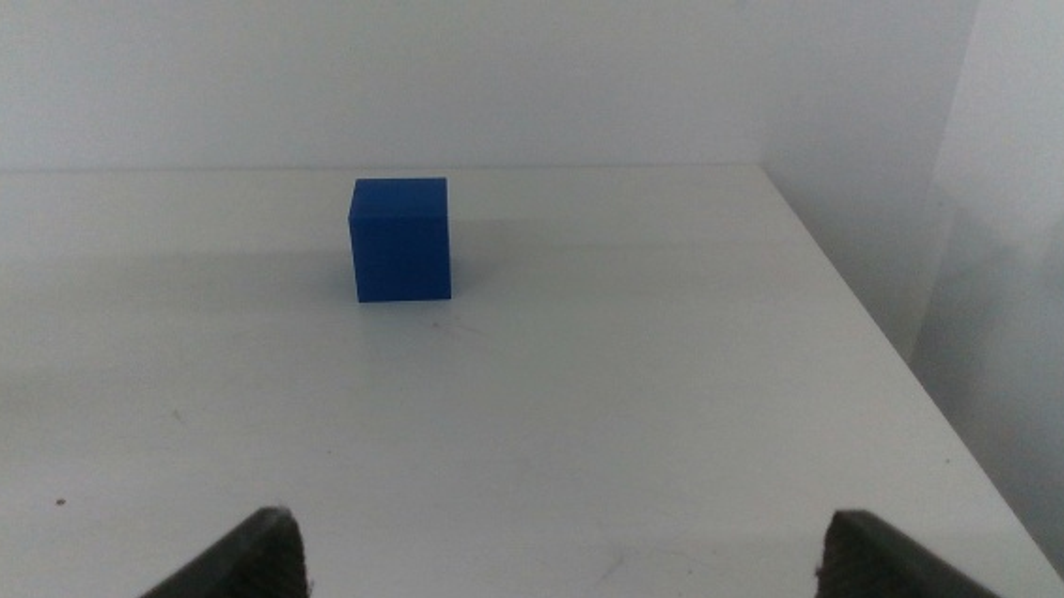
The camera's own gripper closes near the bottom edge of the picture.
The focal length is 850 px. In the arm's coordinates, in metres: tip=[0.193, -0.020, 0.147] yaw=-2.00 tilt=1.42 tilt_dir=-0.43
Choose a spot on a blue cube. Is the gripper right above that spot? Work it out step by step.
Blue cube: pixel (397, 239)
Going straight down, the gripper lands: below the picture
Offset right in the picture: about -0.070 m
Offset up in the picture: about 0.331 m
Picture right, in the arm's axes = (cos(yaw), sin(yaw)) = (cos(-2.00), sin(-2.00)) = (-0.416, -0.909)
Picture up, in the arm's axes = (-sin(yaw), cos(yaw)) = (0.909, -0.416)
Move = offset right * picture right + offset up * picture up = -0.070 * (-0.416, -0.909) + 0.331 * (0.909, -0.416) = (0.330, -0.074) m
New position = tip + move = (0.193, -0.020) + (0.330, -0.074) = (0.523, -0.094) m
Length of the move = sqrt(0.330^2 + (-0.074)^2) = 0.338 m
Lined up (within 0.02 m)? 0.338 >= 0.02, so no
